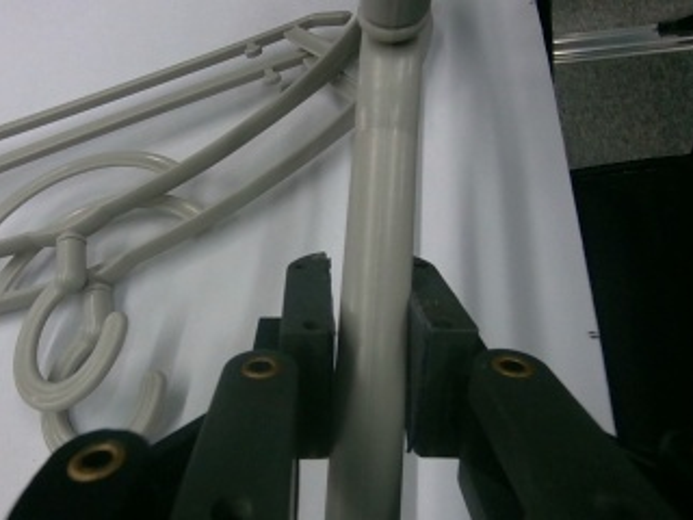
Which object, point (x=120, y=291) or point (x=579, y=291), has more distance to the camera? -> Point (x=120, y=291).
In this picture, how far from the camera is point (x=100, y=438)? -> Approximately 0.059 m.
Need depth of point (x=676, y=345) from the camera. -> Approximately 0.215 m.
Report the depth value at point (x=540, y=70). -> Approximately 0.256 m.
